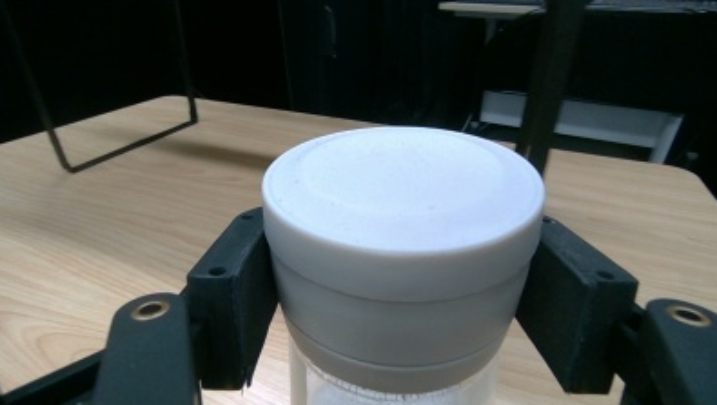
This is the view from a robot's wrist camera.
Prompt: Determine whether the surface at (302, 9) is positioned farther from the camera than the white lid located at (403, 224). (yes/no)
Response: yes

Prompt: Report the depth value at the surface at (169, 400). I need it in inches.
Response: That's 1.9 in.

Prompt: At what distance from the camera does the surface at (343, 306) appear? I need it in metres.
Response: Roughly 0.064 m.

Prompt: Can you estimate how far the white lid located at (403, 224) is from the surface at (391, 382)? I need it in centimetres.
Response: Approximately 3.0 cm.

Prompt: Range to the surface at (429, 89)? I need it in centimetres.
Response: Somewhere near 214.7 cm.

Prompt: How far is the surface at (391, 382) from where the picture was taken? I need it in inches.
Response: It's 2.8 in away.

